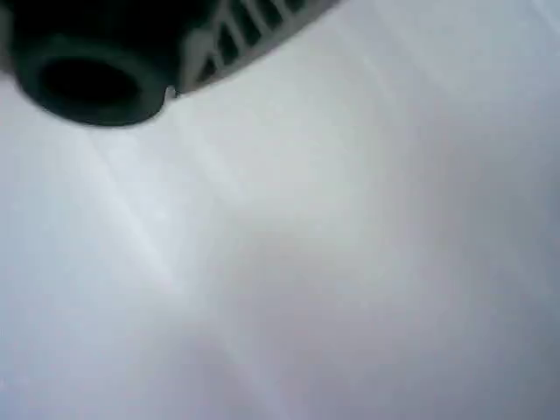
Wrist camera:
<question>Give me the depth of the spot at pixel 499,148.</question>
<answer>0.179 meters, roughly.</answer>
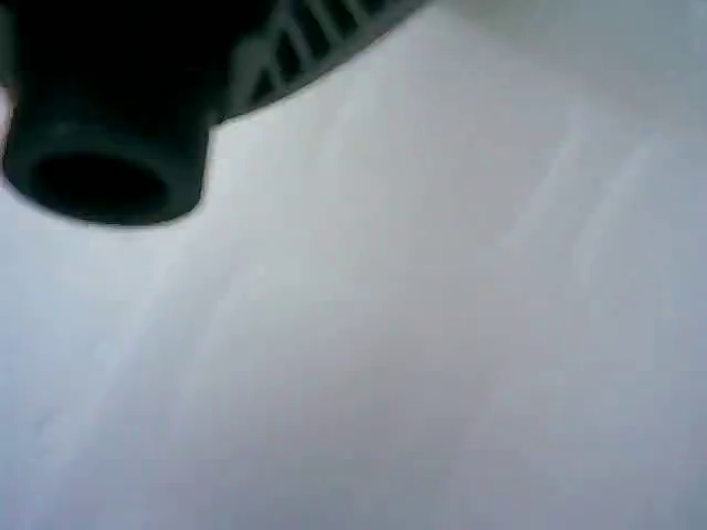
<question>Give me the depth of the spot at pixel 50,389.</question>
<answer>0.253 meters, roughly.</answer>
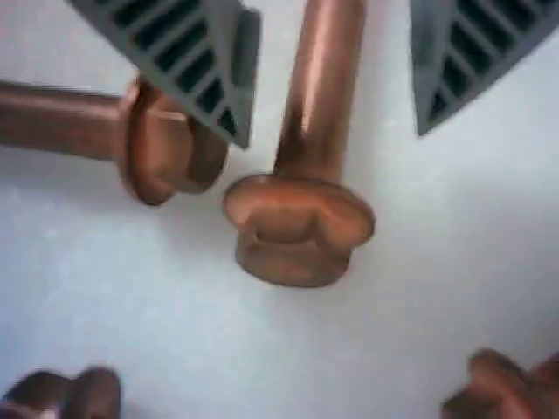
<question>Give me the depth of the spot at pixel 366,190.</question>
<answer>0.150 meters, roughly.</answer>
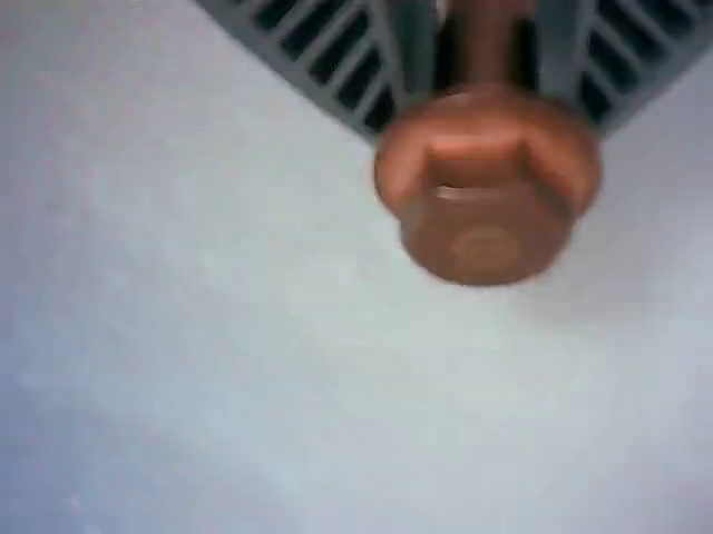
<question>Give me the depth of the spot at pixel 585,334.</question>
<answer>0.163 meters, roughly.</answer>
